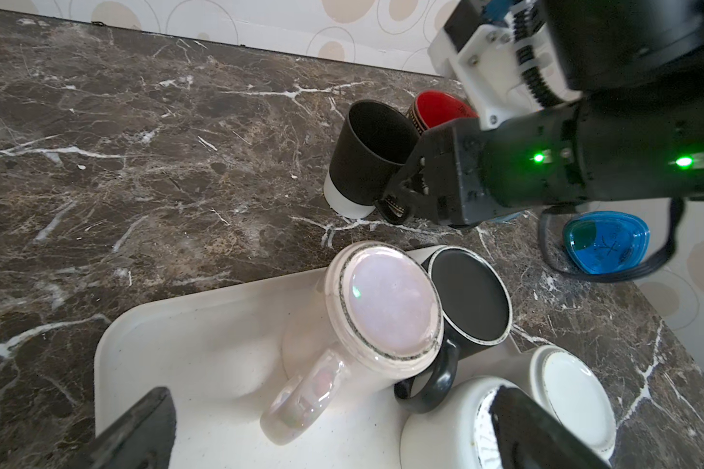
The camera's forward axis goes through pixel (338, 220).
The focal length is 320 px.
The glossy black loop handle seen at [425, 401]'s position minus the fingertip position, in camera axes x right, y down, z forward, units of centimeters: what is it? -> (6.4, 6.7, 13.7)
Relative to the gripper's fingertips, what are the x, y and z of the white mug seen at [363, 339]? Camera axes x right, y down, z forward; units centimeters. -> (1.6, 0.9, 8.8)
